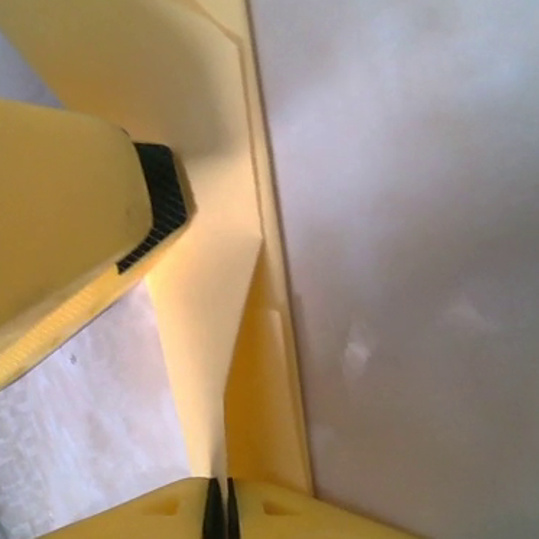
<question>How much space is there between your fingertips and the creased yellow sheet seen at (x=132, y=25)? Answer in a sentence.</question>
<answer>The distance separating the creased yellow sheet from the fingertips is 80 mm.</answer>
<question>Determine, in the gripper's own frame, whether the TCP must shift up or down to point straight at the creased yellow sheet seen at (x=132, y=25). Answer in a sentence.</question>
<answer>For pointing at the creased yellow sheet seen at (x=132, y=25), the required vertical shift in the gripper's own frame is up.</answer>
